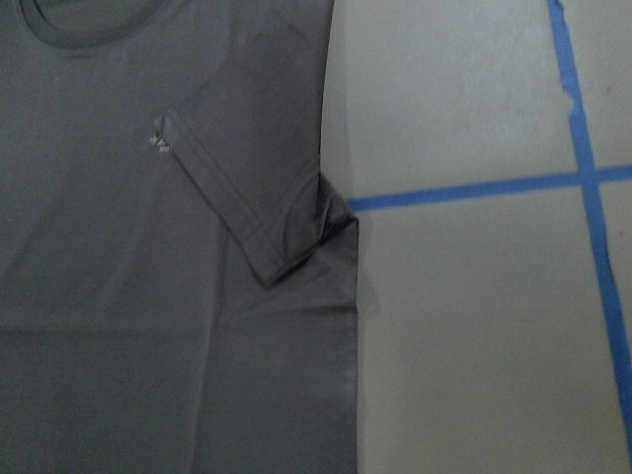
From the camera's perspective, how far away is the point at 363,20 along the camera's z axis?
0.336 m

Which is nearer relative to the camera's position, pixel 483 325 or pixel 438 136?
pixel 483 325

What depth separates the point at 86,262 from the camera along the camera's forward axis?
1.190 feet

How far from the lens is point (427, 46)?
318 mm

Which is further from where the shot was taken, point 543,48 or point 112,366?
point 112,366

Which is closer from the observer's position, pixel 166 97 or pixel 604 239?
pixel 604 239

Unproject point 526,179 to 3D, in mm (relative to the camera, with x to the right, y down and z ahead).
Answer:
(129, -35, 282)

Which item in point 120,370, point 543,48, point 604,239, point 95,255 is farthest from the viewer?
point 95,255

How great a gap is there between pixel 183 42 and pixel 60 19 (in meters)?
0.142

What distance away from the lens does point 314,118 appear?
32.9 cm

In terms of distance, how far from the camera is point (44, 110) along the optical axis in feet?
1.338

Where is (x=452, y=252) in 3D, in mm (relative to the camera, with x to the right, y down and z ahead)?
(85, 11, 286)

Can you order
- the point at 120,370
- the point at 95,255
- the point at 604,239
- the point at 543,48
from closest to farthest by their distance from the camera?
the point at 604,239 < the point at 543,48 < the point at 120,370 < the point at 95,255

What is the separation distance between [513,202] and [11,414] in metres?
0.401

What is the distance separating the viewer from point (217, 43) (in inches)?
14.52

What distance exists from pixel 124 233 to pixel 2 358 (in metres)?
0.145

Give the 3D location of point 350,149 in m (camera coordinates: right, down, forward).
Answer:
(0.023, -0.060, 0.319)

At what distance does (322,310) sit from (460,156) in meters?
0.135

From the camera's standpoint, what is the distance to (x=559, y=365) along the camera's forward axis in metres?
0.258

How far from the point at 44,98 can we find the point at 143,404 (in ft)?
0.938

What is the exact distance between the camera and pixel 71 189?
0.382 metres

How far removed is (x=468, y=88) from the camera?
30.4 cm

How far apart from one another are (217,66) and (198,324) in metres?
0.202
